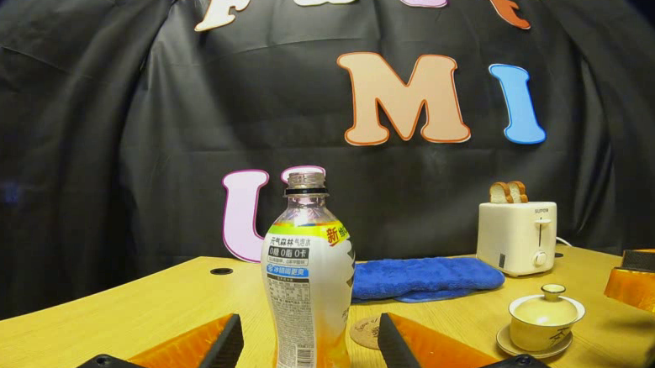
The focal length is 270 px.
Question: Determine whether pixel column 185, row 153 is positioned at a distance of less than 29cm from the camera.
Answer: no

Question: Distance of the round coaster located at column 367, row 330 from the lens in centimetres? Just the number.
Answer: 26.5

Question: Which sits closer to the camera, pixel column 458, row 149 or pixel column 295, row 302, in this frame?
Answer: pixel column 295, row 302

Question: Pixel column 414, row 302 vs pixel column 386, row 169: is the first one farther from the camera?
Answer: no

